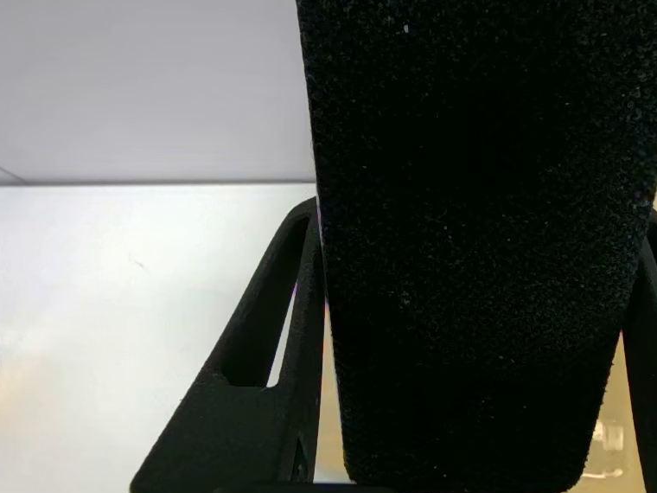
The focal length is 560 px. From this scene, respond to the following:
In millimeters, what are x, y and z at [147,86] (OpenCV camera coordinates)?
(-86, -78, 286)

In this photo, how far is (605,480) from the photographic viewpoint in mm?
241

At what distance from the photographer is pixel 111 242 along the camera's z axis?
37.6cm

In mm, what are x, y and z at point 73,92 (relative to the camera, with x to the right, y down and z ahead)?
(-125, -77, 301)

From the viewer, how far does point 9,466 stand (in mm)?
342

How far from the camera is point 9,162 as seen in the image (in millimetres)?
391

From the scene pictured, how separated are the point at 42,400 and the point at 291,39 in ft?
0.835

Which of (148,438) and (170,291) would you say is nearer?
(148,438)

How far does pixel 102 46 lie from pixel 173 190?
0.124m

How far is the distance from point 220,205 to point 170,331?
0.264ft

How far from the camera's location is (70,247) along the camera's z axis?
1.259 feet

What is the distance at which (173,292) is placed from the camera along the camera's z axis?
0.349 meters

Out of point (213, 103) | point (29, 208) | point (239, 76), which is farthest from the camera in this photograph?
point (29, 208)

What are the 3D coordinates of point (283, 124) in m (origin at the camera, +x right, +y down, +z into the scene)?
(-0.022, -0.064, 0.297)

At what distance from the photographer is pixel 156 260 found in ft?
1.183

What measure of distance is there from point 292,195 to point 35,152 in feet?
0.525

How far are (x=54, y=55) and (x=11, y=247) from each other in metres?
0.172

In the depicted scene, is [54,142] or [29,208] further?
[29,208]

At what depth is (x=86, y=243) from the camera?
1.250ft

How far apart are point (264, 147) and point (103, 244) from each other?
130mm

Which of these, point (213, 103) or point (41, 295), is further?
point (41, 295)

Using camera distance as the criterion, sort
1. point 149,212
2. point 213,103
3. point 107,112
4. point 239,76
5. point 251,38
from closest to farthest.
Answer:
point 251,38, point 239,76, point 213,103, point 107,112, point 149,212

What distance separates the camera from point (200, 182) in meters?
0.375
